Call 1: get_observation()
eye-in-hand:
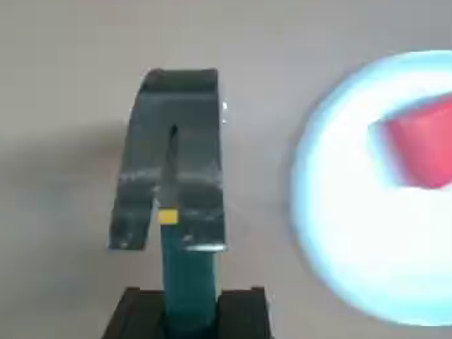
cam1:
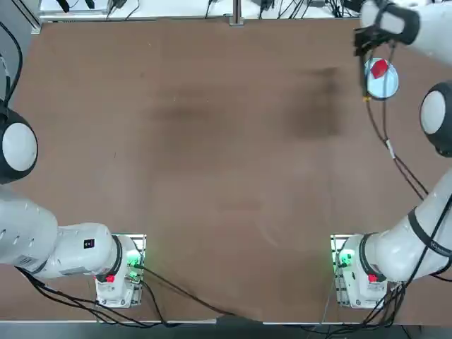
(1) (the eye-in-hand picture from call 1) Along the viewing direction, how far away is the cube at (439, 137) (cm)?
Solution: 29.9 cm.
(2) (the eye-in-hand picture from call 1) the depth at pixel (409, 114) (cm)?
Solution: Depth: 30.8 cm.
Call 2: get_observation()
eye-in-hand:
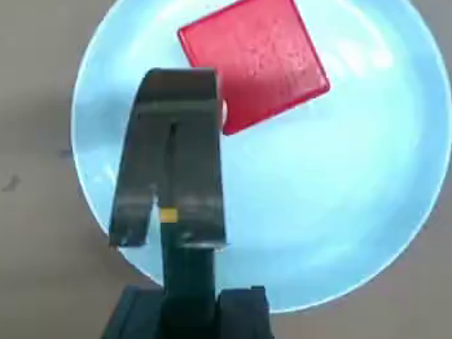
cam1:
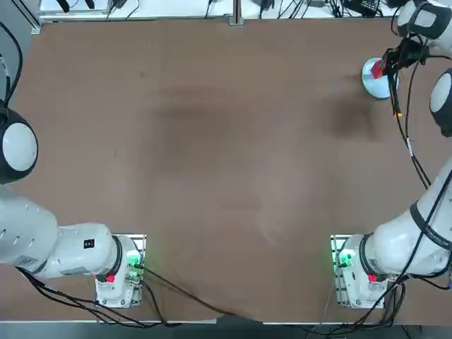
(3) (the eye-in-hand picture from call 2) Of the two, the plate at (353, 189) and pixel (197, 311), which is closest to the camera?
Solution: Pixel (197, 311), I think.
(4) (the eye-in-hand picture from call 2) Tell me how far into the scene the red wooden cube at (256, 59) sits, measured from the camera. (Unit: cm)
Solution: Estimated at 21.1 cm.
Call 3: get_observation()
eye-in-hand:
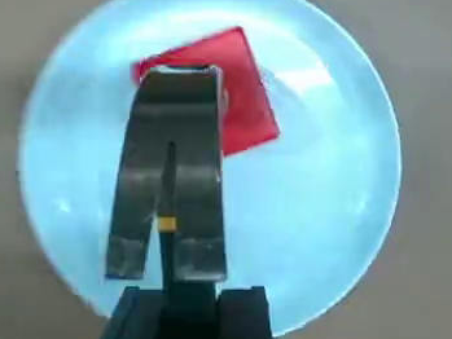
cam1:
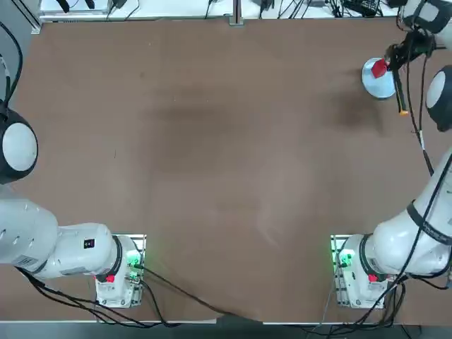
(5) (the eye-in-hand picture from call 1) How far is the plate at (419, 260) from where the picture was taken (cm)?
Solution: 34.6 cm from the camera.
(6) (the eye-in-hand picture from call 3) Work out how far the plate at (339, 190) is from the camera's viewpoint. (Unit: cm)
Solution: Estimated at 26.0 cm.
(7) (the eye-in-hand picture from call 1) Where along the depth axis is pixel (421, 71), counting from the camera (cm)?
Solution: Its depth is about 33.3 cm.
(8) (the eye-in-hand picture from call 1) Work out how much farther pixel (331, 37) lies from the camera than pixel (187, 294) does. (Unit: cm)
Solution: Estimated 21.8 cm.
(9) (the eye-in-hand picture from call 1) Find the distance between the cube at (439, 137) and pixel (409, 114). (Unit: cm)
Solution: Somewhere around 2.3 cm.
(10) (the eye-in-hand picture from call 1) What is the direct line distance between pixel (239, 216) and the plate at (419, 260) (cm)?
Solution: ~12.7 cm
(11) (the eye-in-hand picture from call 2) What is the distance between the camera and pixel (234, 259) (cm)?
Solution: 26.7 cm from the camera.
